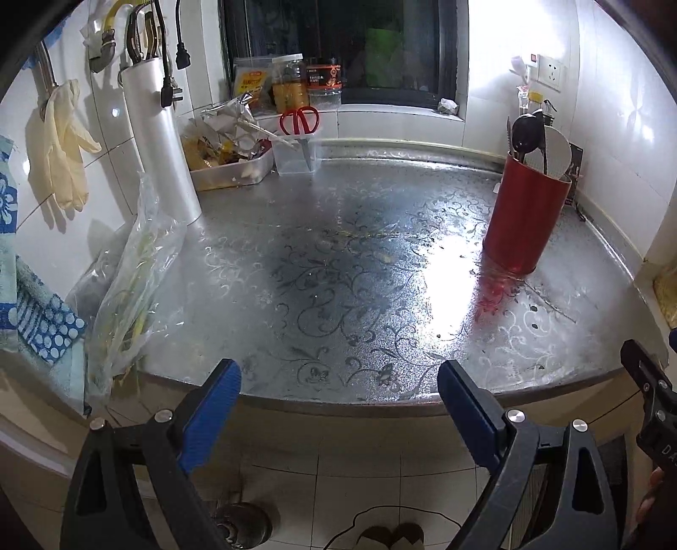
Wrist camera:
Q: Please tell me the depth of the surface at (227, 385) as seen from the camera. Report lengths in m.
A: 0.097
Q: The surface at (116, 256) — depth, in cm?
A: 29.0
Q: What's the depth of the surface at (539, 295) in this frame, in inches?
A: 10.1
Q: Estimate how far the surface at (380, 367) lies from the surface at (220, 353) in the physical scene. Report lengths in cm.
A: 14.9
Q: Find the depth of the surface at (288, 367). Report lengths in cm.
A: 21.7
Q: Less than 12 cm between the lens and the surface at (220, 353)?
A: no
